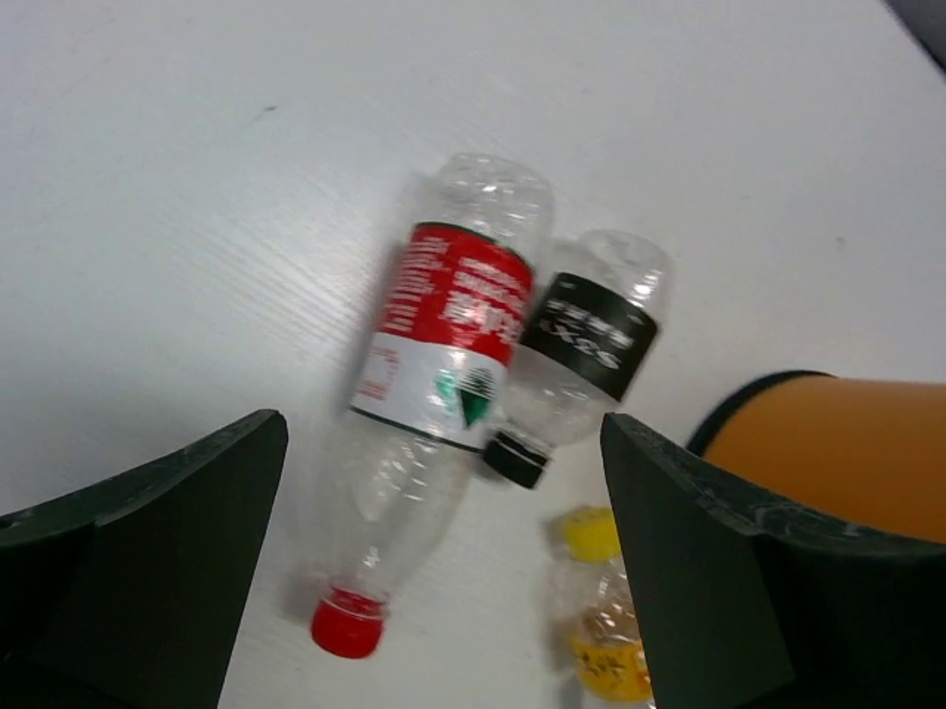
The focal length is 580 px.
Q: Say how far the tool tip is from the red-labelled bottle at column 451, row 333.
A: 3.8 inches
